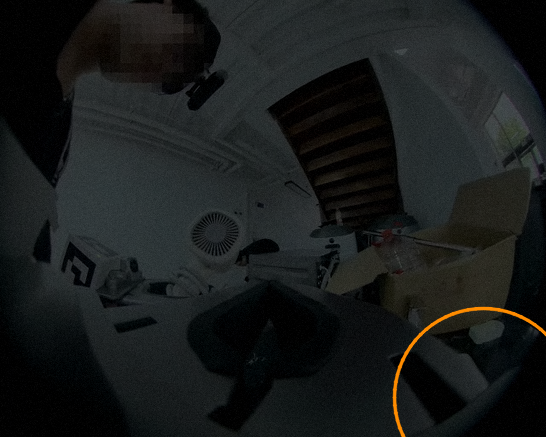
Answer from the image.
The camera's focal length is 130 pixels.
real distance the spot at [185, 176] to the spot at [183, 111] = 3.1 ft
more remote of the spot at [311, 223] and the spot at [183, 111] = The spot at [311, 223]
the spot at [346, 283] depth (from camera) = 1.4 ft
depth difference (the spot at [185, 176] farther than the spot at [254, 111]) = 1.8 ft
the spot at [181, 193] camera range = 5.5 ft
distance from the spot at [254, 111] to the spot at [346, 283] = 5.6 ft
